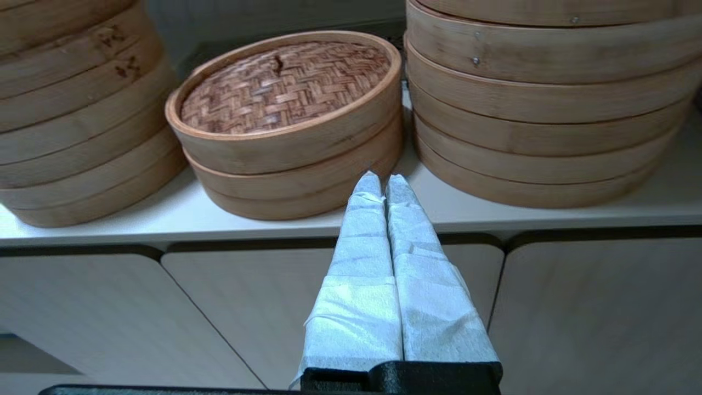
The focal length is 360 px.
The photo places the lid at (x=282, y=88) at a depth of 374 mm.
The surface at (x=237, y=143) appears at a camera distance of 324 mm.
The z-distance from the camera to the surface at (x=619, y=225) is 337 mm.
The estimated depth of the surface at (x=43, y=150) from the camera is 371 mm.
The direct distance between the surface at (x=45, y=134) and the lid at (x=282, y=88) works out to 250 mm.
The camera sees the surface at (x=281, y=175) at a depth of 348 mm.
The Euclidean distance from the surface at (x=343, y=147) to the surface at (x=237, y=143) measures 99 mm.
